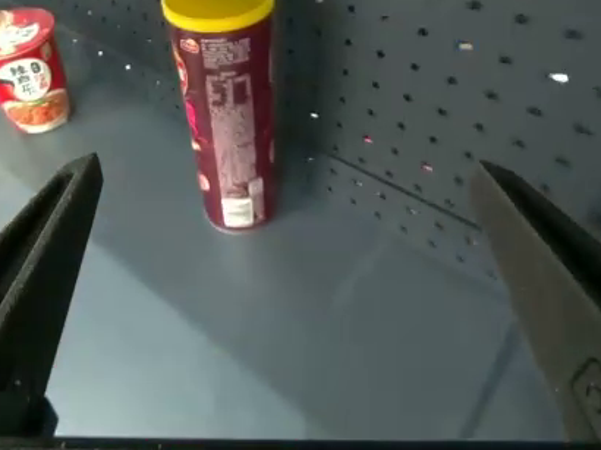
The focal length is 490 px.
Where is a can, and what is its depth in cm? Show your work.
Location: (225, 97)
Edge pixels: (183, 98), (274, 98)
Span in pixels = 274 - 183 = 91 px
Physical span ≈ 6.5 cm
Distance from the camera = focal length × physical span / span in pixels = 490 × 6.5 / 91 = 35.0 cm
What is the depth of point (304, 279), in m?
0.429
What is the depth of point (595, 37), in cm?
26.5
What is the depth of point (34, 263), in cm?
8.8
